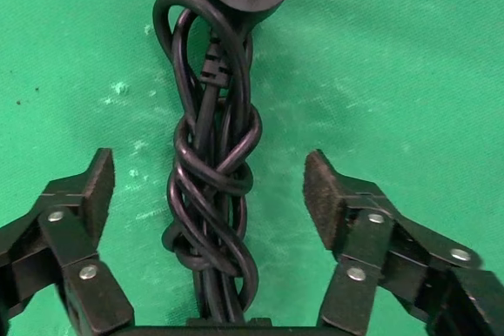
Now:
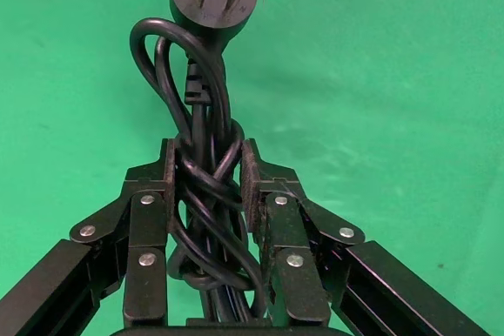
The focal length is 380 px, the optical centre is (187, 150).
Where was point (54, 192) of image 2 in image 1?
out of view
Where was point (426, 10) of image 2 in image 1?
out of view
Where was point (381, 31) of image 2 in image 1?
out of view
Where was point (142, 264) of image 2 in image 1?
on the gripper
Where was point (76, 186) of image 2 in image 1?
out of view
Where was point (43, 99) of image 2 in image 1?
out of view
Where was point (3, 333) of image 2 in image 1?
on the gripper
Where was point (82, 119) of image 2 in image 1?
out of view
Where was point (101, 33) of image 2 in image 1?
out of view
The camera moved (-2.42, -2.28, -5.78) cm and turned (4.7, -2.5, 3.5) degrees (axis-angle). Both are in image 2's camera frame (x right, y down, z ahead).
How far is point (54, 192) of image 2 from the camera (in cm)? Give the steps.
In image 1: out of view, so can't triangulate
Depth ≈ 26.0 cm
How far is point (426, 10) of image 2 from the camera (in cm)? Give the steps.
In image 1: out of view, so can't triangulate
Depth ≈ 24.5 cm
